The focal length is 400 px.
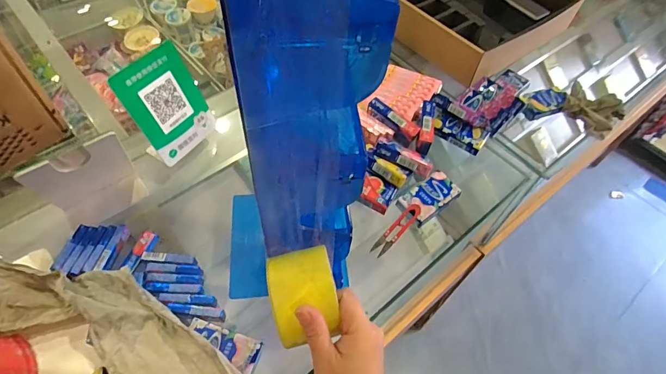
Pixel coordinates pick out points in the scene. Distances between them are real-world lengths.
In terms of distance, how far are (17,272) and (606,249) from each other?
5.791 feet

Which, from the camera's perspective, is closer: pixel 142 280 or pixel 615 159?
pixel 142 280

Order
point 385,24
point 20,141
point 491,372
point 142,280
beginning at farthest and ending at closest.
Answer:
point 491,372
point 20,141
point 142,280
point 385,24

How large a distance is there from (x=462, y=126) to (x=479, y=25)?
0.794 ft

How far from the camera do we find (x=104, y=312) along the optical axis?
44.9 centimetres

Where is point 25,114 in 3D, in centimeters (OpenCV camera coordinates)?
(-49.5, -11.7, 64.2)

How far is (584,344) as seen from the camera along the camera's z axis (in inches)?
52.91

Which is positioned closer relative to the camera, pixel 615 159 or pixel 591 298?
pixel 591 298

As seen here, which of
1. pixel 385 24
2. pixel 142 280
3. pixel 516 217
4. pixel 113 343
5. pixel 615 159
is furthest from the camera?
pixel 615 159

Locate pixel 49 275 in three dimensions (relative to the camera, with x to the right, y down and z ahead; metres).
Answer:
(-0.354, 0.111, 0.498)

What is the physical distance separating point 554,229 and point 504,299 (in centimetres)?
34.4

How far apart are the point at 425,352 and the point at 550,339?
46.8cm

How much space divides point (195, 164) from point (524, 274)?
1.27m

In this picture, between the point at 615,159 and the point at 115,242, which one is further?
the point at 615,159

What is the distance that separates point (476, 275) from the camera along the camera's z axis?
1.46 metres

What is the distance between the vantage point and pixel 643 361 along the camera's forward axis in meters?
1.30

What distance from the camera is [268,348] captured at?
0.69m

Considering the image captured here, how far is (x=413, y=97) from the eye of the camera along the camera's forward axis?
70.7cm

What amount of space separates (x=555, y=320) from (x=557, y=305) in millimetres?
55

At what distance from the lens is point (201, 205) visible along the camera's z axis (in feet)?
2.27

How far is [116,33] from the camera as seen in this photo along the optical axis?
1.15m

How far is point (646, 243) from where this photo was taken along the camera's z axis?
155.5cm

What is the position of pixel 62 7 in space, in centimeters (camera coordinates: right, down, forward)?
(-72.5, -48.3, 106.8)
